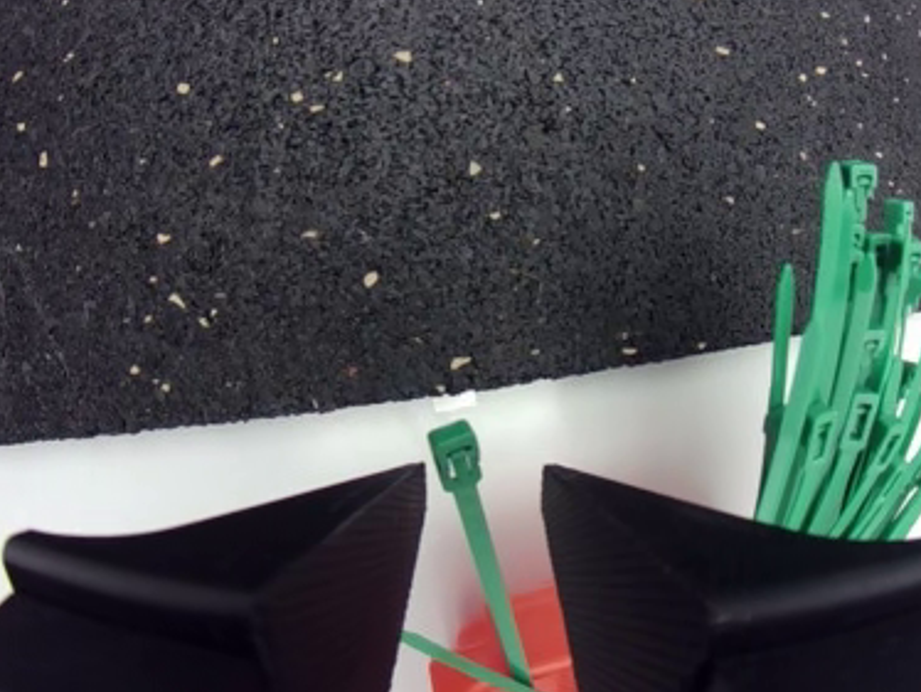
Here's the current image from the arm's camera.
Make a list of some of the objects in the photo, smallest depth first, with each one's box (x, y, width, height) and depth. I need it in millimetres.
1. green cable tie: [761, 264, 34, 221], 97 mm
2. green cable tie: [778, 404, 62, 125], 108 mm

